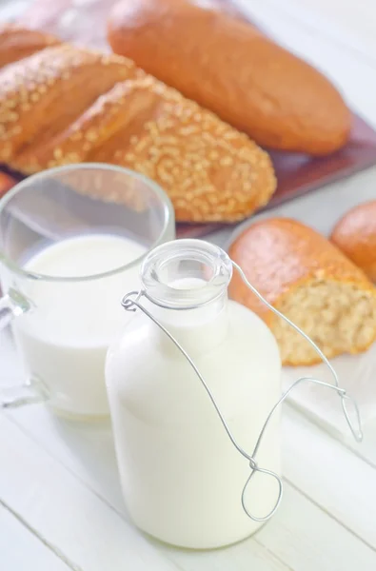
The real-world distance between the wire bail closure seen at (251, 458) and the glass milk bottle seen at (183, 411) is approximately 3.6 cm.
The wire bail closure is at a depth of 49.2 cm.
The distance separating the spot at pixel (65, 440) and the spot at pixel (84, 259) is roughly 10.0 cm.
